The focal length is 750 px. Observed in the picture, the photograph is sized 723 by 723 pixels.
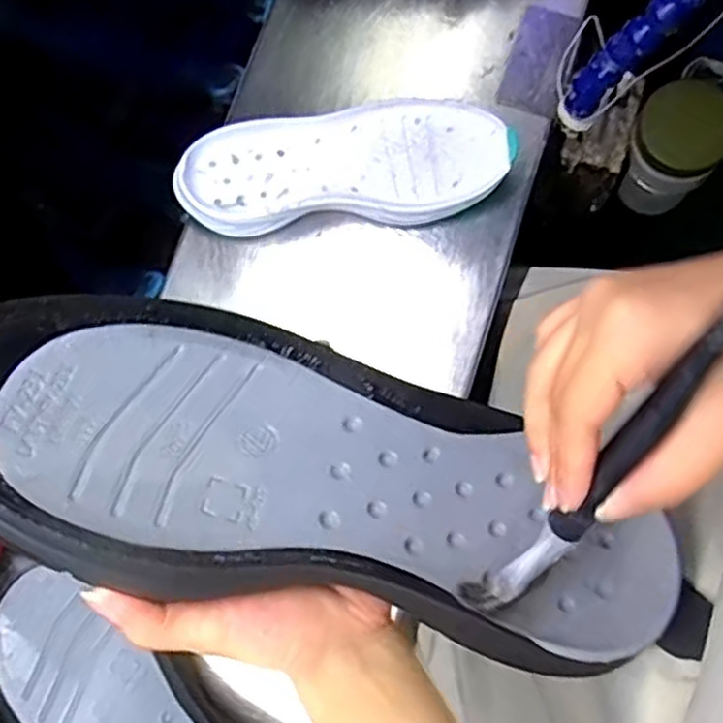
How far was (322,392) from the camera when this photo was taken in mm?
336

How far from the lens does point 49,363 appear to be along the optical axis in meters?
0.295

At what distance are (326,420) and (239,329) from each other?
0.183 feet

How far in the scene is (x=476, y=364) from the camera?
1.710 ft

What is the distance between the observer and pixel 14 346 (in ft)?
0.950

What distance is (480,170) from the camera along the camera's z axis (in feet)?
1.703

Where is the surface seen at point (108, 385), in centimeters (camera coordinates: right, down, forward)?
(-10.1, 0.9, 30.4)

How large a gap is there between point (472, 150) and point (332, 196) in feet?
0.343

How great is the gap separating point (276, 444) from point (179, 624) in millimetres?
78

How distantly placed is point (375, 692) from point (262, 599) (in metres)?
0.065

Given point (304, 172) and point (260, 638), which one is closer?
point (260, 638)

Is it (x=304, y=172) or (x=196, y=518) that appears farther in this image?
(x=304, y=172)

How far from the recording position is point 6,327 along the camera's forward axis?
11.39 inches

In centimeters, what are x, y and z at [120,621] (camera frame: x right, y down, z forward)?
(-8.7, 9.4, 28.1)

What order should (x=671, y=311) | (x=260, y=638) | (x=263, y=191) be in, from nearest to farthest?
(x=671, y=311) < (x=260, y=638) < (x=263, y=191)

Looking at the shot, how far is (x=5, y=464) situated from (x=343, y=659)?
6.00 inches

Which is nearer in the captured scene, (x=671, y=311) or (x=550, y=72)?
(x=671, y=311)

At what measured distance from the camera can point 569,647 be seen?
0.307 metres

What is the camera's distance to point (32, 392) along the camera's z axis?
0.288m

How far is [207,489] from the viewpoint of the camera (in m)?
0.305

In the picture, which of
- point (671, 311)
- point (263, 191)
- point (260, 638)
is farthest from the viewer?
point (263, 191)

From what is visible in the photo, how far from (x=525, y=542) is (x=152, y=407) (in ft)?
0.559

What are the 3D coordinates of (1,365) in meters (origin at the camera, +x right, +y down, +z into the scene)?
(-0.134, 0.001, 0.285)
